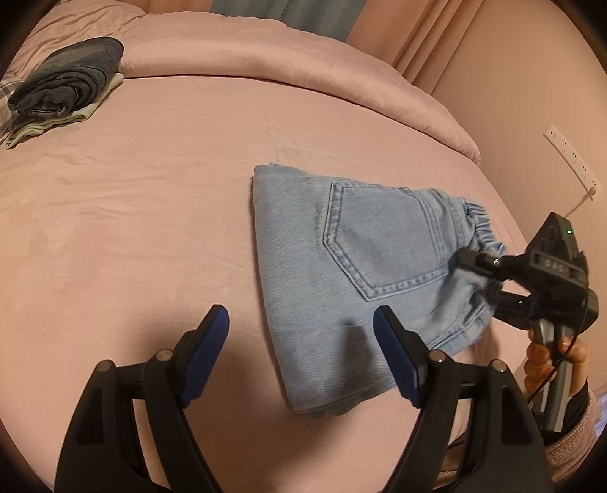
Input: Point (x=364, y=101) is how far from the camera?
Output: 45.5 centimeters
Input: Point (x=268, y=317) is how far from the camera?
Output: 14.7 centimeters
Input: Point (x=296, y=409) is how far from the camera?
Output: 11.9 centimeters
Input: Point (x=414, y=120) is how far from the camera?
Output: 50.5 centimeters
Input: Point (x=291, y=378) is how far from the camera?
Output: 12.7 centimeters
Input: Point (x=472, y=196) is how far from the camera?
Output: 43.4 centimeters
